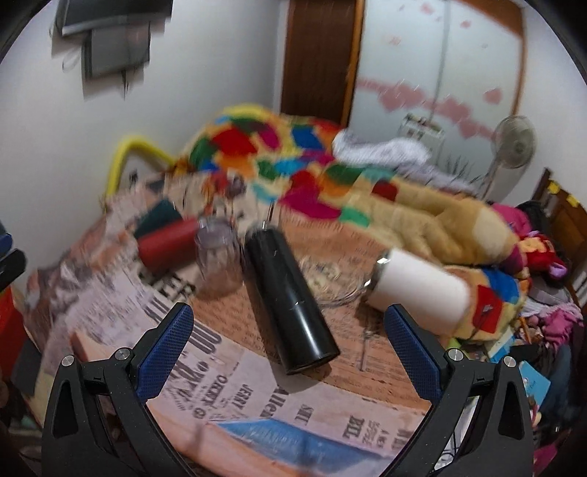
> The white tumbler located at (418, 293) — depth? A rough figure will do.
23cm
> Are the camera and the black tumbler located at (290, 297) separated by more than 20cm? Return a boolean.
true
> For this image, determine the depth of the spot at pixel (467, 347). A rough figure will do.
36cm
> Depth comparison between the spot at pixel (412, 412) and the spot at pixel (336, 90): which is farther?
the spot at pixel (336, 90)
